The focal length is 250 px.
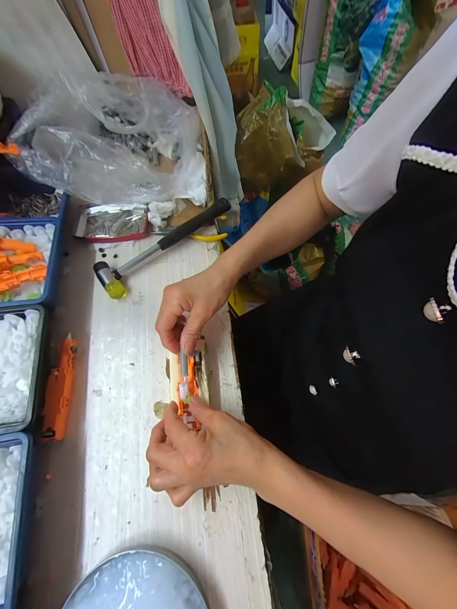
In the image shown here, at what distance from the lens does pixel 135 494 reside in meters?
0.269

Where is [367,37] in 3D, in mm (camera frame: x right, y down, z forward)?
(632, -1211, 1161)

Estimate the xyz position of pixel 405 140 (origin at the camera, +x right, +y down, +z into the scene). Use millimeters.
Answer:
(136, -126, 195)

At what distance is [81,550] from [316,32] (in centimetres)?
221.1

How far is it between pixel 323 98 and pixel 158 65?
1.494 meters

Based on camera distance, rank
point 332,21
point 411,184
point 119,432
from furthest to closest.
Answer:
1. point 332,21
2. point 119,432
3. point 411,184

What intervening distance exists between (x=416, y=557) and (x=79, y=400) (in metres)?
0.372

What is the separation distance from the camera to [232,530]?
0.252 m

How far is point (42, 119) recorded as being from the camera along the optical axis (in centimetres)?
40.2

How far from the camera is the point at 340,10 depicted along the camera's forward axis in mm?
1201

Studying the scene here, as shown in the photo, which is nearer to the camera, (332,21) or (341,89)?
(332,21)

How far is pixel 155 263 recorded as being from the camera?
15.61 inches

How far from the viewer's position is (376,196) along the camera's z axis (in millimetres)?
256

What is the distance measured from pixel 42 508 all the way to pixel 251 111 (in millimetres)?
1172

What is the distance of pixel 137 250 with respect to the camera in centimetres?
41.3

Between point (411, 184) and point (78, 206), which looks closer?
point (411, 184)

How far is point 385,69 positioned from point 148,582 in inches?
71.80

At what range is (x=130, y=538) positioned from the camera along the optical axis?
25.3 cm

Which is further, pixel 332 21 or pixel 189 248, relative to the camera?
pixel 332 21

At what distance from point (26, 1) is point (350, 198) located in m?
0.532

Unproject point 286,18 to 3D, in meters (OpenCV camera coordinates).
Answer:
(0.379, -1.884, 1.688)

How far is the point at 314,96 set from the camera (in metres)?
1.526

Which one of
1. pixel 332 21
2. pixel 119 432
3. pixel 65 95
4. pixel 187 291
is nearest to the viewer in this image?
pixel 187 291
